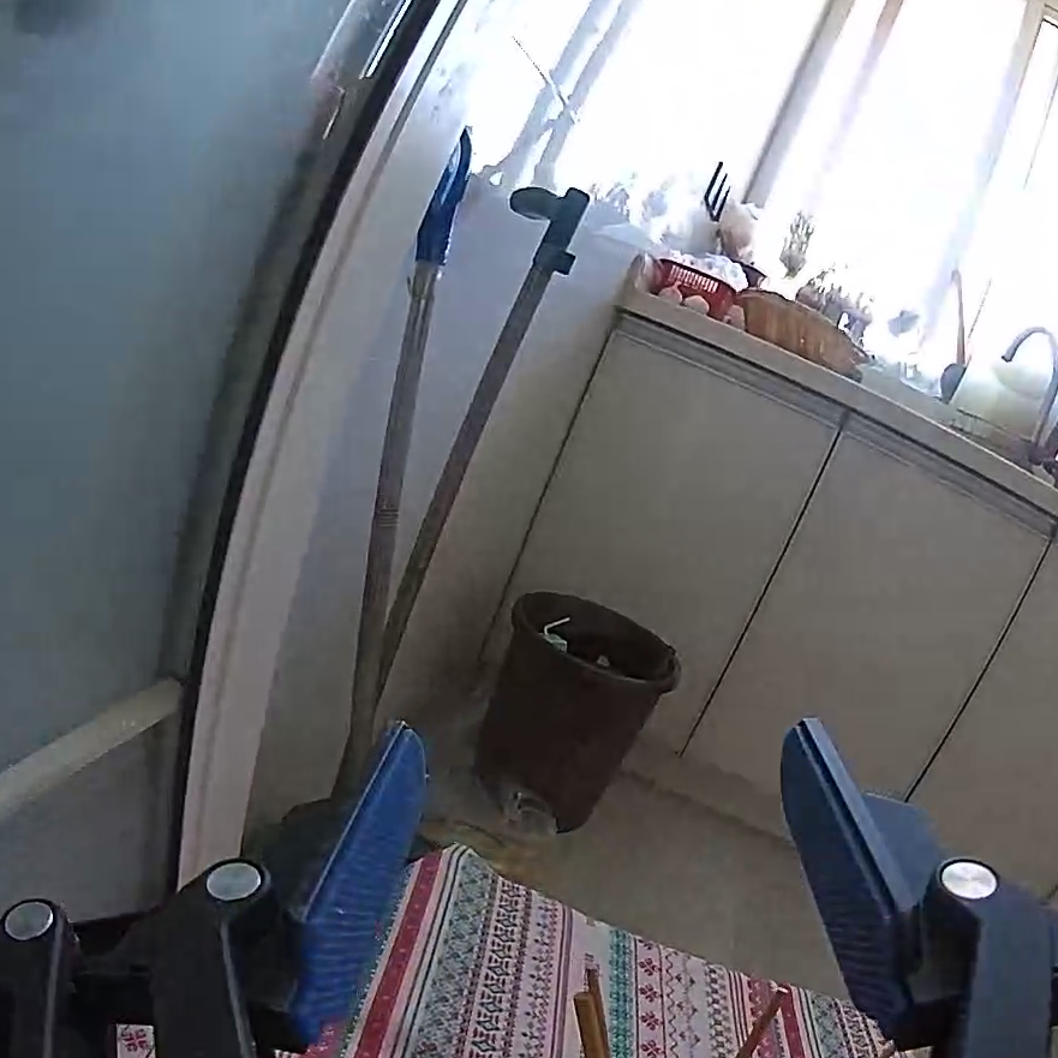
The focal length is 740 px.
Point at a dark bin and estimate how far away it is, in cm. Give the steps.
Pixel: (563, 718)
Edge pixels: (503, 666), (630, 746)
Size in pixels = sqrt((630 - 503)^2 + (746 - 666)^2) = 150 px
True size ≈ 20.8 cm
Depth = focal length * true size / size in pixels = 740 * 20.8 / 150 = 102.6 cm
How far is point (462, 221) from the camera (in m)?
0.58
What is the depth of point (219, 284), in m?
0.25
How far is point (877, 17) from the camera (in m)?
1.49
